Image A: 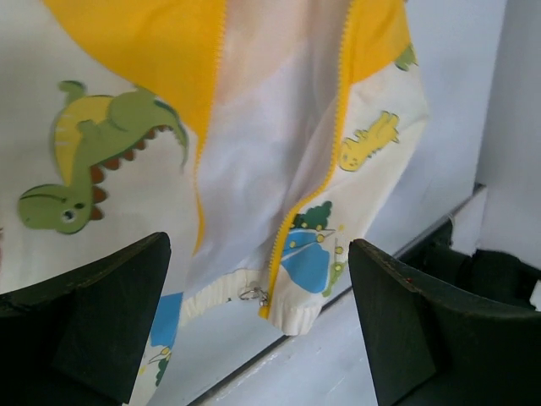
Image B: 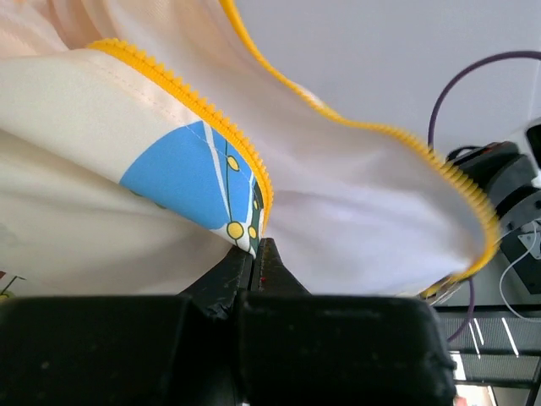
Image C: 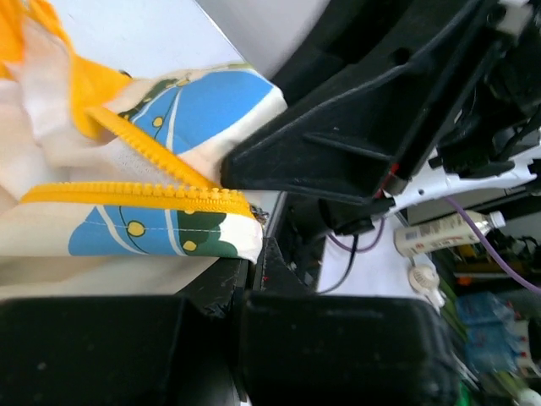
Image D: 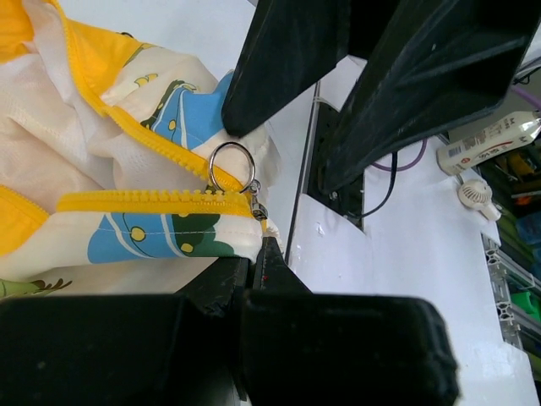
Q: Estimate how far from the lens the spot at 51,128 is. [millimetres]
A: approximately 242 millimeters
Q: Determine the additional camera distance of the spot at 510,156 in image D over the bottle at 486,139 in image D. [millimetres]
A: approximately 3482 millimeters
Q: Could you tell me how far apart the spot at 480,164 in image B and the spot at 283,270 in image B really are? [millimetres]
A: approximately 222 millimeters
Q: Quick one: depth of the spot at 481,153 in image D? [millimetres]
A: approximately 699 millimeters
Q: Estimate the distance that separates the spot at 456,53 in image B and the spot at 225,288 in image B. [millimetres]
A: approximately 686 millimeters
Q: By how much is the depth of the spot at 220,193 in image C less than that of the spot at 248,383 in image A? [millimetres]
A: 199 millimeters
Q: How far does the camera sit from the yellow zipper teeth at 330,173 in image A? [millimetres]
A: approximately 213 millimeters
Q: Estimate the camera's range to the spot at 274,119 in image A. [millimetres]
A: approximately 267 millimeters
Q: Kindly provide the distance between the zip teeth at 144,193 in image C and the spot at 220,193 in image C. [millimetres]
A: approximately 31 millimeters
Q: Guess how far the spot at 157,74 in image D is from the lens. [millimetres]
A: approximately 165 millimeters
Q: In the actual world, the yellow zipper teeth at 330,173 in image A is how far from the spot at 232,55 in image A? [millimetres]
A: approximately 104 millimeters
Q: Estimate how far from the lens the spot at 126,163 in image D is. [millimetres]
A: approximately 155 millimeters
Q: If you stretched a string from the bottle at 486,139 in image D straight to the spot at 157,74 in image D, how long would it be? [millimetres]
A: approximately 728 millimeters
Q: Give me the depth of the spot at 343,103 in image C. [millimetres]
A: approximately 126 millimeters
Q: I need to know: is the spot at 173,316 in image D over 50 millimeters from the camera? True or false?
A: false
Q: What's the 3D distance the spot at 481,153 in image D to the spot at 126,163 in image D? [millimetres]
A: approximately 755 millimeters
